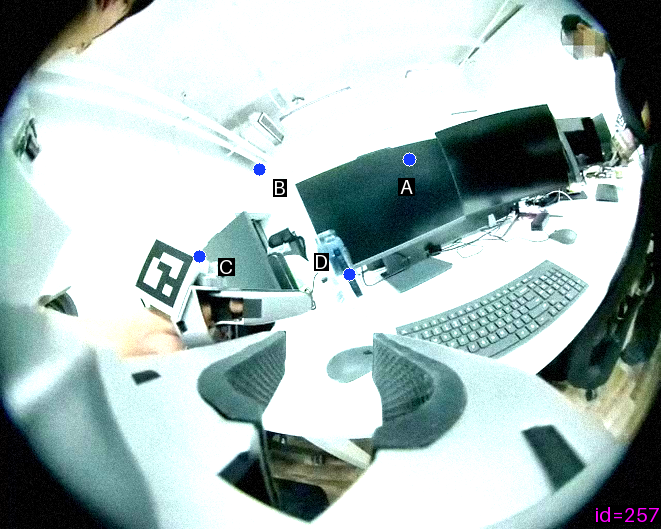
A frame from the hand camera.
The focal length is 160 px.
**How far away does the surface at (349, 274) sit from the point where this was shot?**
36.6 centimeters

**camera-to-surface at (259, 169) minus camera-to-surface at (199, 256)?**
274.1 centimeters

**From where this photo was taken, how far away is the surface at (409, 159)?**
42.8 centimeters

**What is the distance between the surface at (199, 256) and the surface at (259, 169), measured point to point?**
360.2 centimeters

